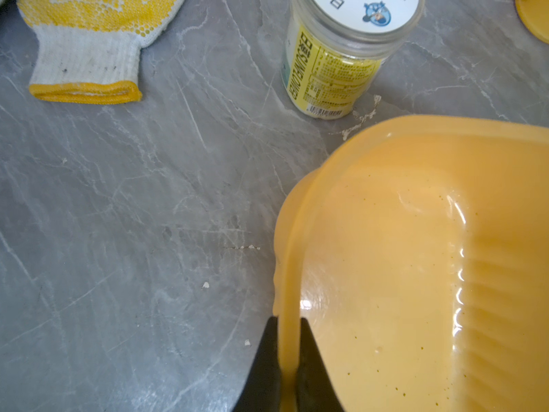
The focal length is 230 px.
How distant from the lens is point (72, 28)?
0.180 meters

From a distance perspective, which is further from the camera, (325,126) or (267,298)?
(325,126)

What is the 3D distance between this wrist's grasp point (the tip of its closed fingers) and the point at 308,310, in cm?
5.4

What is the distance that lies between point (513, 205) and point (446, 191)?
0.113 ft

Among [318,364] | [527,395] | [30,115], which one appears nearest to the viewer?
[318,364]

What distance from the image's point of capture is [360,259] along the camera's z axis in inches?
6.01

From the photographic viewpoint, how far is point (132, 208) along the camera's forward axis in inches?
6.84

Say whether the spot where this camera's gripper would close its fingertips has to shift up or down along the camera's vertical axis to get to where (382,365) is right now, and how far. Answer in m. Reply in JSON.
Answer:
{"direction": "down", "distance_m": 0.051}

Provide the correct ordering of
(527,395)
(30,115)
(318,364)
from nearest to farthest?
(318,364)
(527,395)
(30,115)

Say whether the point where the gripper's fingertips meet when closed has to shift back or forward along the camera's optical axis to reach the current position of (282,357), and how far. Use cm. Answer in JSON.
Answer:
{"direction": "back", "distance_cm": 2.9}

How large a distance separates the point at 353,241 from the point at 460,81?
0.710ft

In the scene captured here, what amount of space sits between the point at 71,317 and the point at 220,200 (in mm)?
119

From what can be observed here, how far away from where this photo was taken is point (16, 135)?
17.3 centimetres

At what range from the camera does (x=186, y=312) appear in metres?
0.166

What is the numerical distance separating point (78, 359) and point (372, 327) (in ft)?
0.631

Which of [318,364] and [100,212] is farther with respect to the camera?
[100,212]

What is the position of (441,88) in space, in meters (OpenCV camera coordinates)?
(0.171, -0.112, 0.225)

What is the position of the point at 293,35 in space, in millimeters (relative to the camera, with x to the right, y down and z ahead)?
(13, -108, 154)

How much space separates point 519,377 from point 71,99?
0.348 meters

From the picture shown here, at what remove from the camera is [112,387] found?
15.5 cm

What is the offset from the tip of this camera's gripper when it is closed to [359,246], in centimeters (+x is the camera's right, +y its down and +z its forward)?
(5.3, -2.3, 5.6)

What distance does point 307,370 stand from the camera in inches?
2.68

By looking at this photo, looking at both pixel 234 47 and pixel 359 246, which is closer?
pixel 359 246

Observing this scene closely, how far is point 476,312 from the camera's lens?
0.155 metres

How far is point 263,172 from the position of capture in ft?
0.621

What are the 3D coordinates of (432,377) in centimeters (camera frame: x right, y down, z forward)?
(10.9, 11.1, 15.7)

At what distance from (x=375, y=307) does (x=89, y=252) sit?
0.656 feet
